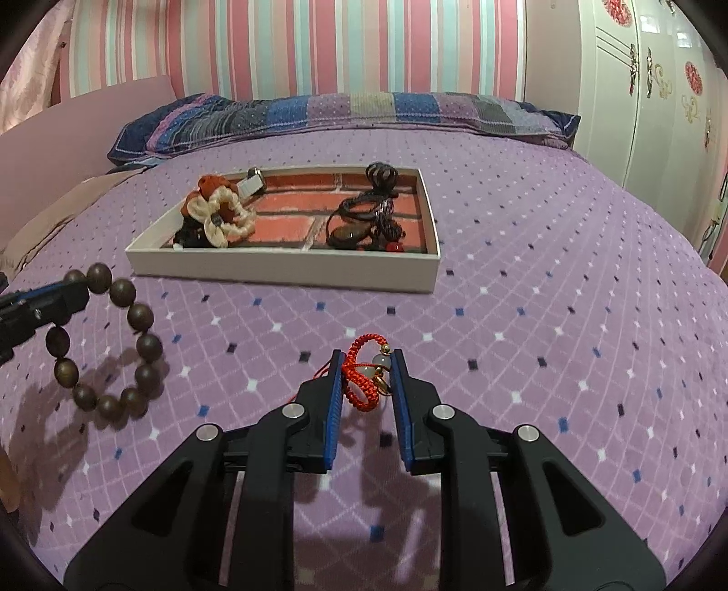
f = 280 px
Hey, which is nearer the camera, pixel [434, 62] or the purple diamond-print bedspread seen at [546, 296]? purple diamond-print bedspread seen at [546, 296]
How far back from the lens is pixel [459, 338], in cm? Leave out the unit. 18.2
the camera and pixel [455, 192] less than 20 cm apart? no
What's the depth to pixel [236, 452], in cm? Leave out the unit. 6.5
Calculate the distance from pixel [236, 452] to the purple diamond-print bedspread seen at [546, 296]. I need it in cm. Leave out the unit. 24.7
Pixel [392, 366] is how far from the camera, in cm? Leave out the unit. 11.1
